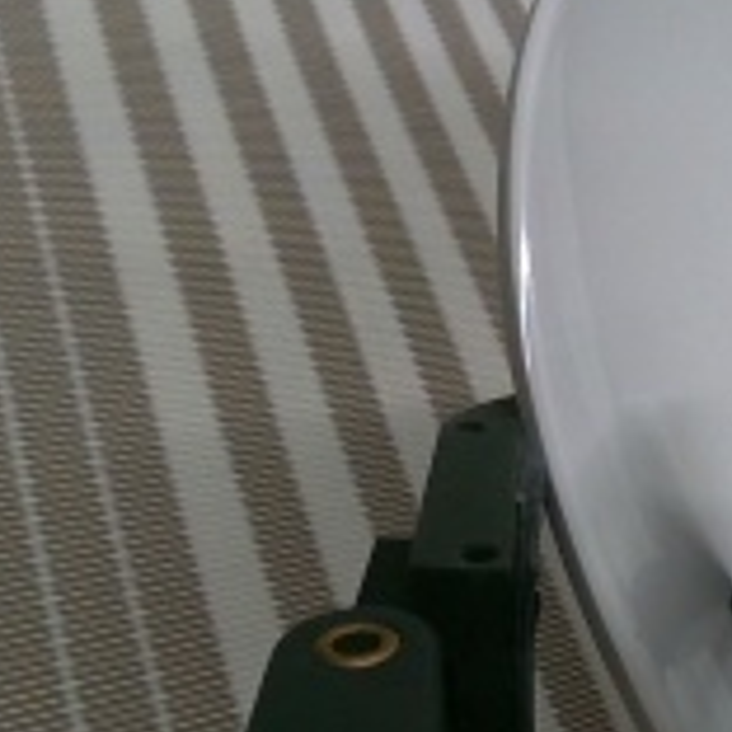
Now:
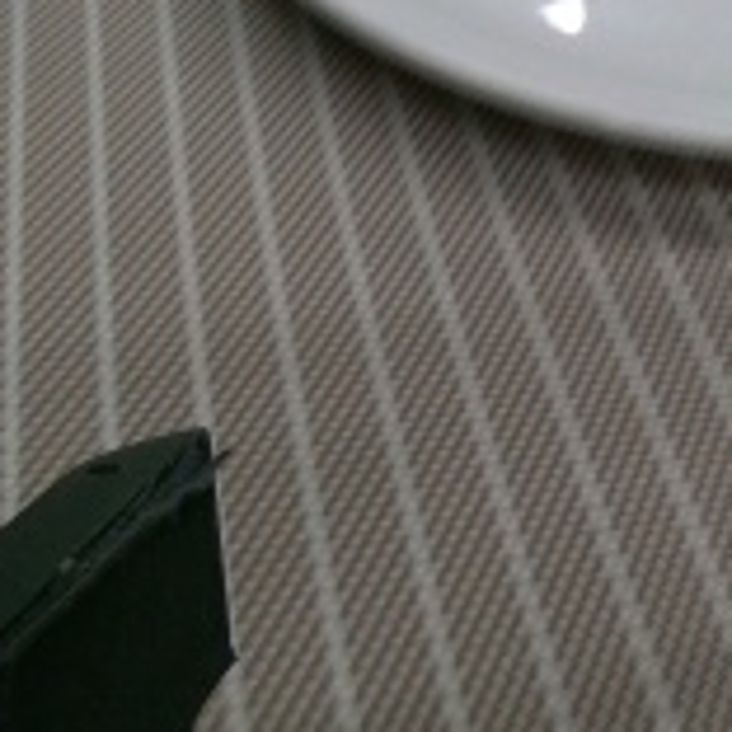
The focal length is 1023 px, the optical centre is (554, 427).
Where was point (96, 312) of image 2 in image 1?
out of view
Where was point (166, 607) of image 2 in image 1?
on the gripper
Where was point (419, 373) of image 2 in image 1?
out of view
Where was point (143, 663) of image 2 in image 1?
on the gripper
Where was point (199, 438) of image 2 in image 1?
on the gripper
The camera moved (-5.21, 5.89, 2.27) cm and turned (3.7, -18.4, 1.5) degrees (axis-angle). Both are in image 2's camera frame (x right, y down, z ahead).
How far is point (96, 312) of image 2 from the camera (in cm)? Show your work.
In image 1: out of view, so can't triangulate
Estimated depth ≈ 15.1 cm
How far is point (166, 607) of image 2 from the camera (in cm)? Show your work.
In image 1: it moves with the camera, so can't triangulate
Estimated depth ≈ 7.8 cm
